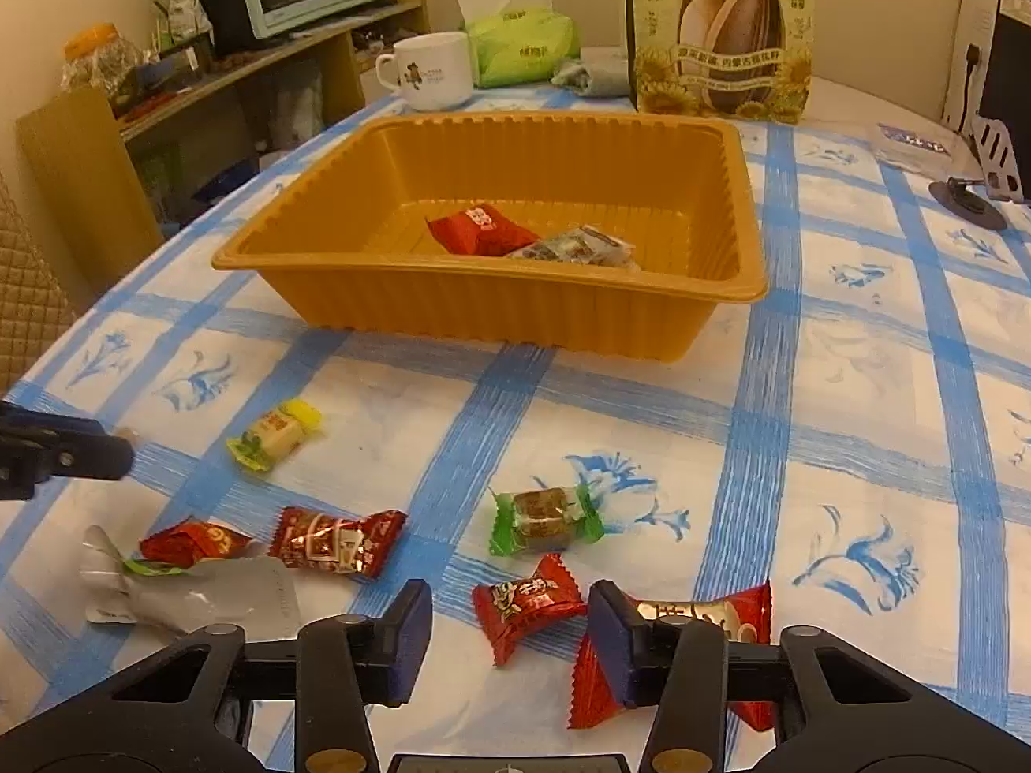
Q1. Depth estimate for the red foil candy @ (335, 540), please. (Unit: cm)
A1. About 22 centimetres.

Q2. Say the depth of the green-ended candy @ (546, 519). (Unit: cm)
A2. 22 centimetres or so.

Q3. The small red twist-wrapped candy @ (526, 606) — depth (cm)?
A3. About 19 centimetres.

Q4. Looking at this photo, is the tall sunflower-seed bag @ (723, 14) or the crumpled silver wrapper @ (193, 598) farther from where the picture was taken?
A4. My answer is the tall sunflower-seed bag.

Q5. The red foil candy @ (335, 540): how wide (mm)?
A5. roughly 22 millimetres

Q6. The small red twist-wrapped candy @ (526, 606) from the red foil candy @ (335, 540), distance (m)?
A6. About 0.08 metres.

